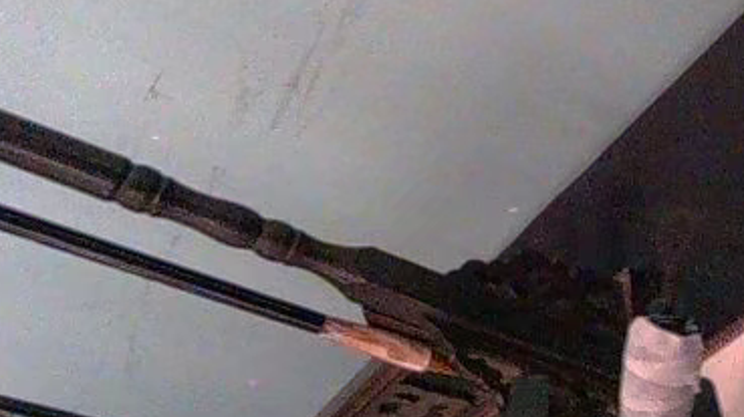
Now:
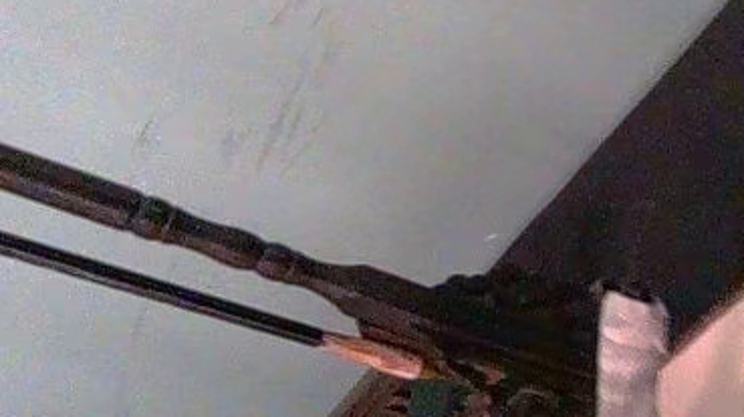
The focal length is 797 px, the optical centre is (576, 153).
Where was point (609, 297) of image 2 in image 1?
[639, 323]
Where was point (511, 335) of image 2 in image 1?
[529, 328]
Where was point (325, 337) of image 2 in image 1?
[327, 324]
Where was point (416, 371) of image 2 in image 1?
[424, 363]
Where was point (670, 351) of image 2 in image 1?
[700, 352]
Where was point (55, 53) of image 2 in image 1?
out of view
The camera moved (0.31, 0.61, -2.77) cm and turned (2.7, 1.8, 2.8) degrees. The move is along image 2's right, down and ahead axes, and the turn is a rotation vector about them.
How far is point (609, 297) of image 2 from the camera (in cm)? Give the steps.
Match in image 1: (639, 323)
Lens distortion: small
With the camera's turn undone = (639, 323) rotated by (-2.7, -1.8, -2.8) degrees = (624, 360)
Parallax in y = 360 - 297 = 63 px
Pixels from centre = 360 - 153 = 207 px
Depth = (focal length * move down - pixels from centre * move ahead) / parallax = (797 * 0.61 - 207 * (-2.77)) / 63 = (486.17 - (-573.39)) / 63 = 1059.56 / 63 = 16.8 cm
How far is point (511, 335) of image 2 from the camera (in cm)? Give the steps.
Match in image 1: (529, 328)
Lens distortion: small
With the camera's turn undone = (529, 328) rotated by (-2.7, -1.8, -2.8) degrees = (513, 371)
Parallax in y = 371 - 335 = 36 px
Pixels from centre = 371 - 153 = 218 px
Depth = (focal length * move down - pixels from centre * move ahead) / parallax = (797 * 0.61 - 218 * (-2.77)) / 36 = (486.17 - (-603.86)) / 36 = 1090.03 / 36 = 30.3 cm
